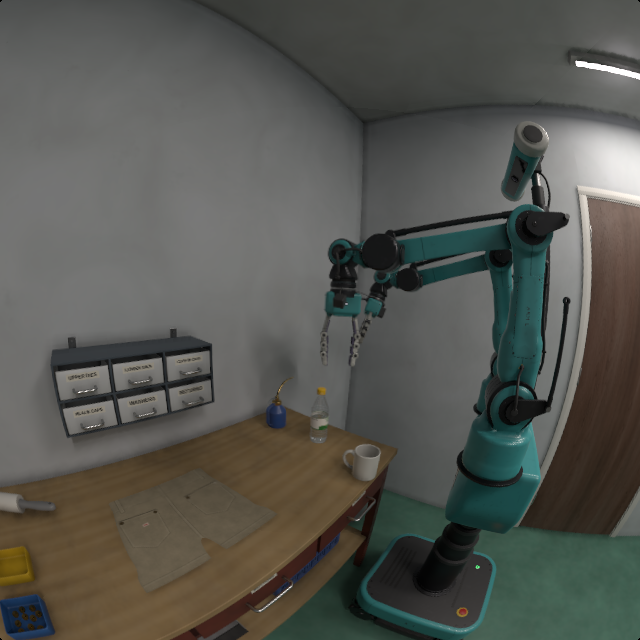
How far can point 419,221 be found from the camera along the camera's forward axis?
1.439 metres

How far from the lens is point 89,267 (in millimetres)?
548

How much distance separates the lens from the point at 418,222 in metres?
1.443

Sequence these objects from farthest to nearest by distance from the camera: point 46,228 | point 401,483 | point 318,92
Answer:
point 401,483, point 318,92, point 46,228

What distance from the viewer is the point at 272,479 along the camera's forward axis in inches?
28.09

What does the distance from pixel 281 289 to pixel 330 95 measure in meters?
1.250

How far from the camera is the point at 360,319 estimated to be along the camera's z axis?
1.719 metres

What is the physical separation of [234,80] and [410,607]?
2.193 m

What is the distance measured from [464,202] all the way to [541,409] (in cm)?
127.1

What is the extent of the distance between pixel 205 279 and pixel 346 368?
1.125 meters

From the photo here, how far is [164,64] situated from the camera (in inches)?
20.77

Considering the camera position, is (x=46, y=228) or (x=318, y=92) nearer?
(x=46, y=228)

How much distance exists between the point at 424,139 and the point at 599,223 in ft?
3.764

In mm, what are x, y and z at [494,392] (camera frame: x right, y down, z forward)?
(343, 142, 445)

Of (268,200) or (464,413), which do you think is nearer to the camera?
(268,200)

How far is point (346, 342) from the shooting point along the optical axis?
1.692 metres

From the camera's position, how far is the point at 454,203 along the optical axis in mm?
1301

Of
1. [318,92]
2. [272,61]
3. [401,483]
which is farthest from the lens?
[401,483]

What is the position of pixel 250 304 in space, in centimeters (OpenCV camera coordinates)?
(-27.5, -6.1, 105.1)

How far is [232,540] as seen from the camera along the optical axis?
17.86 inches

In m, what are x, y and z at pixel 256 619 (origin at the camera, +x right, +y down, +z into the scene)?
(-0.215, 1.016, 0.495)

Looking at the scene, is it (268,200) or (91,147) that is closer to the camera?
(91,147)

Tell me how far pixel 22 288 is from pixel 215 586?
82.2cm
